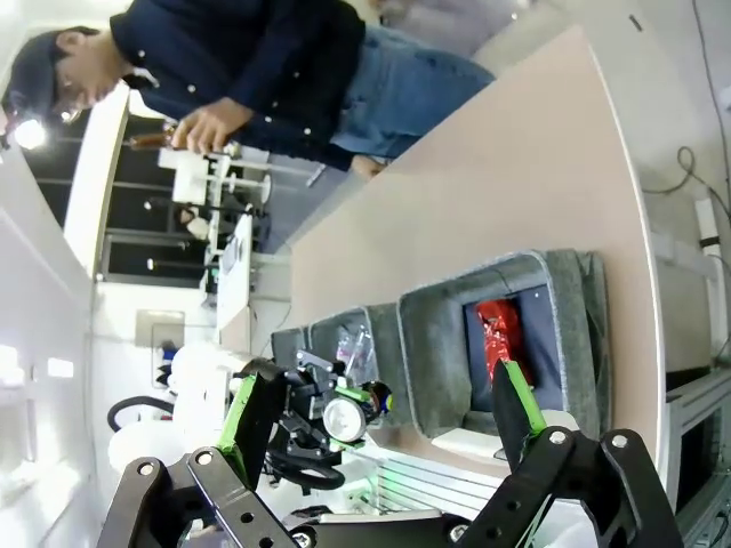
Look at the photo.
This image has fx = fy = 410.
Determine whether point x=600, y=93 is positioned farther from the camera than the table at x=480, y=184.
no
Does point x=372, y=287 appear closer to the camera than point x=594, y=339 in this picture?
no
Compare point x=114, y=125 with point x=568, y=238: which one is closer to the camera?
point x=568, y=238
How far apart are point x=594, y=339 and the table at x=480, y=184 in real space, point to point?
31cm
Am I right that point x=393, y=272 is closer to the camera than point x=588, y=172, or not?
no
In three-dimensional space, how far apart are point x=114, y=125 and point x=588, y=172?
667cm
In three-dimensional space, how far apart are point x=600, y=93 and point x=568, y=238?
19cm
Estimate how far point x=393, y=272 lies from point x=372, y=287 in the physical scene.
9cm
